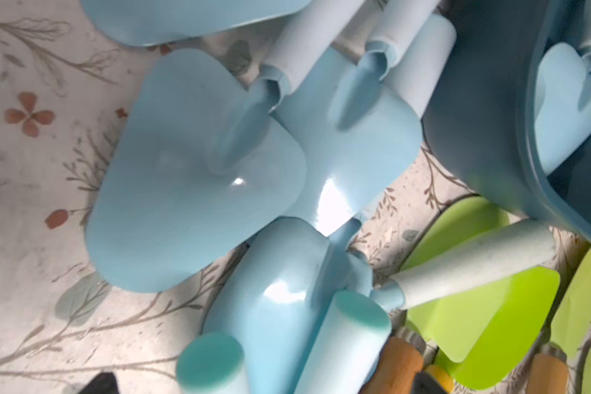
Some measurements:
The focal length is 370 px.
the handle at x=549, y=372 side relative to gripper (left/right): right
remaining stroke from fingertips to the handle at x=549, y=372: 12.3 centimetres
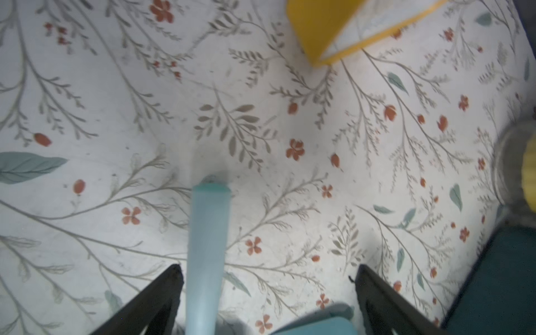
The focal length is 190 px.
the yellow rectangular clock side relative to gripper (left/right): right
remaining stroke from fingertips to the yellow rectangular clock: 6.2 centimetres
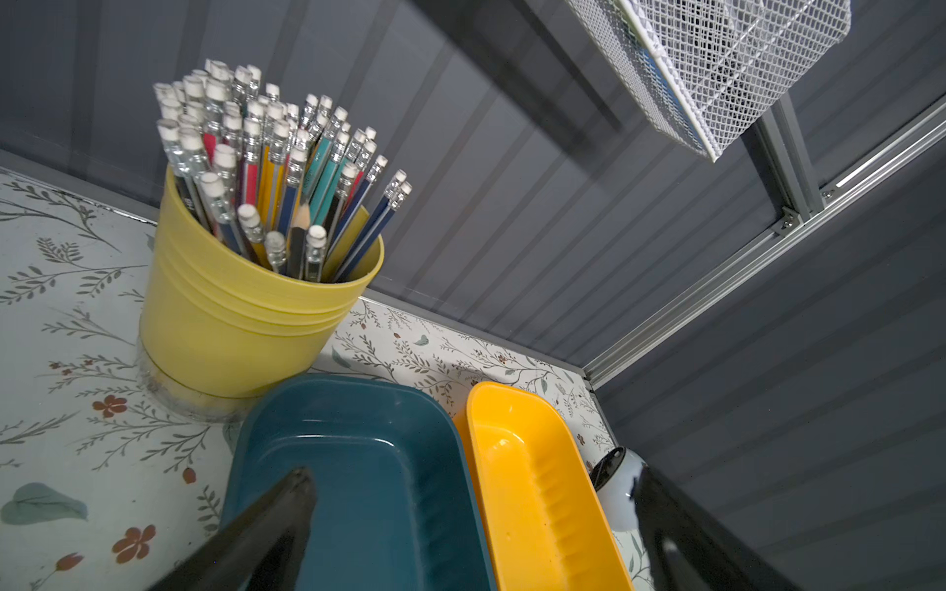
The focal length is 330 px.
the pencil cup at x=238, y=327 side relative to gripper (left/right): left
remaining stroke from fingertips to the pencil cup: 8.6 centimetres
